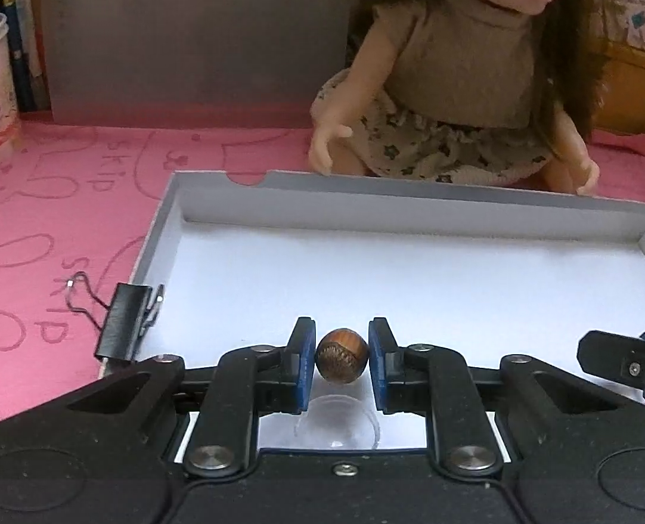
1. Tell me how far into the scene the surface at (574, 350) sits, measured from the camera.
Depth: 0.197 m.
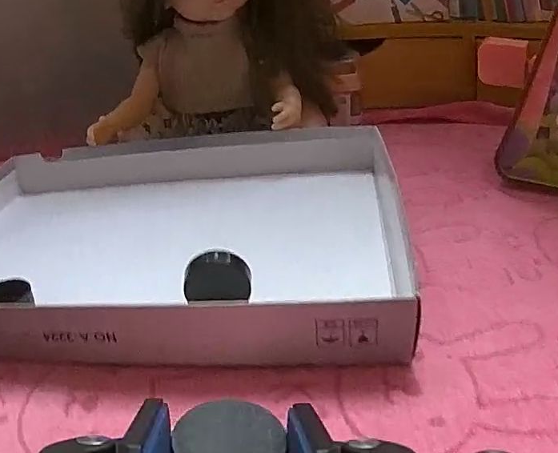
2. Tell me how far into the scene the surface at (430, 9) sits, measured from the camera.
Depth: 0.543 m.
